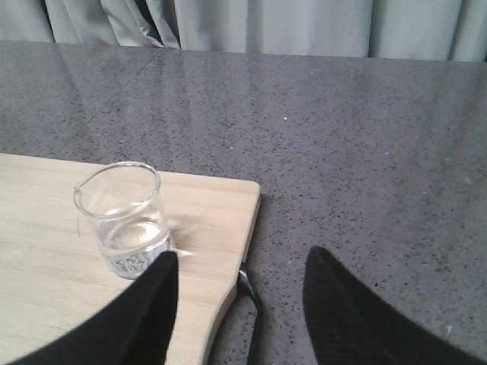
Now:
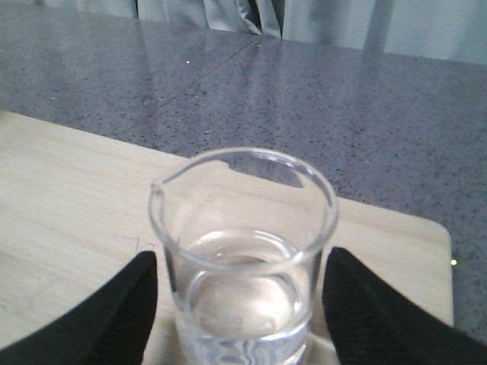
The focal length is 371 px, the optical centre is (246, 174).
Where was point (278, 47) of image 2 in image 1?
[177, 58]
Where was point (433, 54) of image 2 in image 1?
[296, 51]
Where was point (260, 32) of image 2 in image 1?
[162, 45]
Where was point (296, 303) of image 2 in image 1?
[159, 230]
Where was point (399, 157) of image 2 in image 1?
[252, 141]
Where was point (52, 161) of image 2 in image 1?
[12, 181]
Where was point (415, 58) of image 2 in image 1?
[281, 57]
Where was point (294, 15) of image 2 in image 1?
[186, 30]
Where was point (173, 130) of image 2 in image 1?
[96, 143]
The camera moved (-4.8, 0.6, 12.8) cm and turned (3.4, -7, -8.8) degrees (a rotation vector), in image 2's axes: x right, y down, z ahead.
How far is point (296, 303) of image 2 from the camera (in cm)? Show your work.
In image 1: (159, 230)
Lens distortion: small
With the camera's turn undone = (159, 230) rotated by (-3.4, 7, 8.8) degrees = (196, 241)
Disparity in x = 196 - 296 = -100 px
Pixels from centre = 196 - 246 = -50 px
Depth = (focal length * move right - pixels from centre * move ahead) / disparity = (371 * (-4.8) - (-50) * 12.8) / (-100) = (-1780.8 - (-640)) / (-100) = -1140.8 / (-100) = 11.4 cm
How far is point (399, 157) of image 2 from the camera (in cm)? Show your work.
In image 1: (252, 141)
Lens distortion: small
With the camera's turn undone = (252, 141) rotated by (-3.4, 7, 8.8) degrees = (301, 168)
Disparity in x = 301 - 399 = -98 px
Pixels from centre = 301 - 246 = 55 px
Depth = (focal length * move right - pixels from centre * move ahead) / disparity = (371 * (-4.8) - 55 * 12.8) / (-98) = (-1780.8 - 704) / (-98) = -2484.8 / (-98) = 25.4 cm
